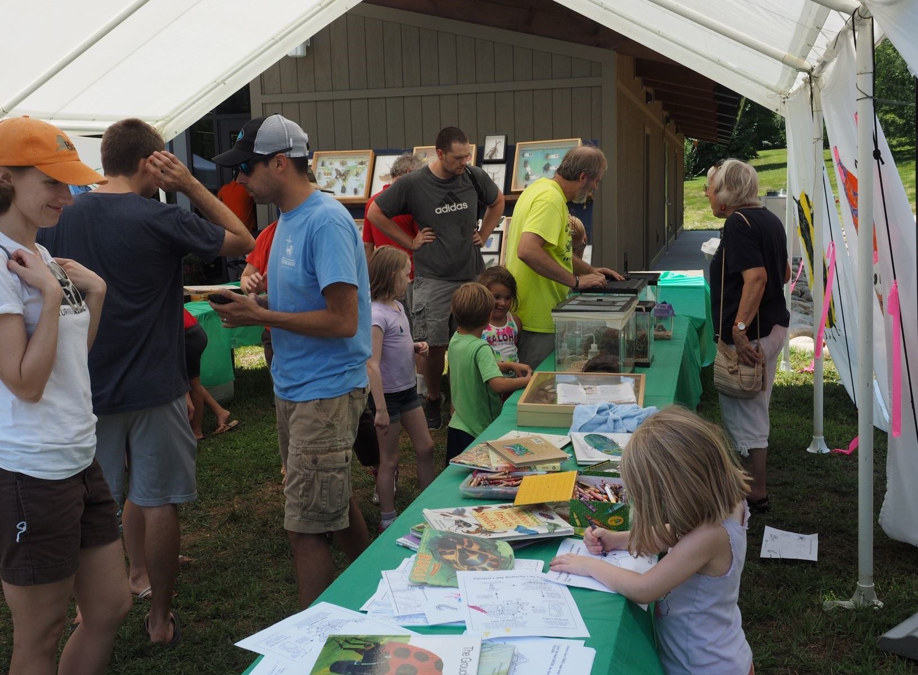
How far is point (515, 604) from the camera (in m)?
1.708
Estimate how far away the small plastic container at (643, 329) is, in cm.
424.6
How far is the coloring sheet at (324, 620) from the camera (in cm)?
161.2
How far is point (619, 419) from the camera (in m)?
3.002
